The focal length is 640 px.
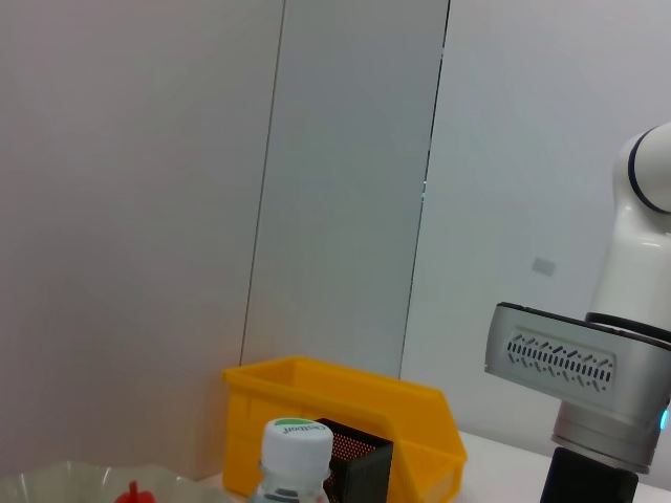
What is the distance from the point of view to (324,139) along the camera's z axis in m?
0.76

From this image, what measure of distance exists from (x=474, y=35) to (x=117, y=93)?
63.0cm

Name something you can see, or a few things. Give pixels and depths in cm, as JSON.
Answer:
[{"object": "bottle cap", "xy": [296, 435], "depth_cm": 27.8}, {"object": "bin", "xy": [346, 403], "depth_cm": 56.2}]

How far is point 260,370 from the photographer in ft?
2.20

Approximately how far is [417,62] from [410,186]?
178 mm

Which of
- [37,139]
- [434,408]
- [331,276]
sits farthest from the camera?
[331,276]

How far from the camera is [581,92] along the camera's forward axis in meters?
0.90

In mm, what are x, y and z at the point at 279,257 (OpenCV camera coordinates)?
(-55, 4, 718)

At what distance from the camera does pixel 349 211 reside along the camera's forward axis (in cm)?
82.9

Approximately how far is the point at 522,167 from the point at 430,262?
0.20 m

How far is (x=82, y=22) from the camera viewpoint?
1.579 feet

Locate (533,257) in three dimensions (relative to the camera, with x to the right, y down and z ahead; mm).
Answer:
(297, 5, 930)

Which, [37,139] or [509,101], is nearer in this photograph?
[37,139]

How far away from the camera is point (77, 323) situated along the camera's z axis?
1.682 feet

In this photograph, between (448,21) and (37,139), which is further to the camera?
(448,21)

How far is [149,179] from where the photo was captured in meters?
0.55

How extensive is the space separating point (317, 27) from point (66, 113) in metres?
0.34

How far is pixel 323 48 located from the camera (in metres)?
0.73
